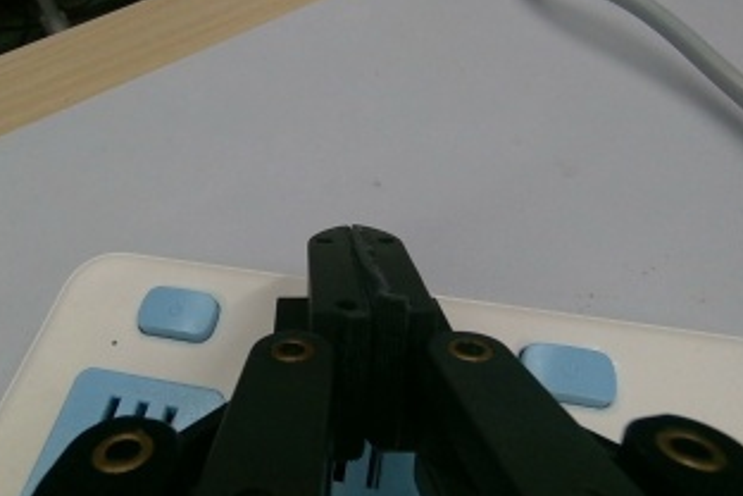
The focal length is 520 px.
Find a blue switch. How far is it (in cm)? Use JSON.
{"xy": [179, 311], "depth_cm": 11.7}
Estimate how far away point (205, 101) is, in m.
0.210
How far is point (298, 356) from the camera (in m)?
0.073
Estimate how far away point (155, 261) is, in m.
0.129
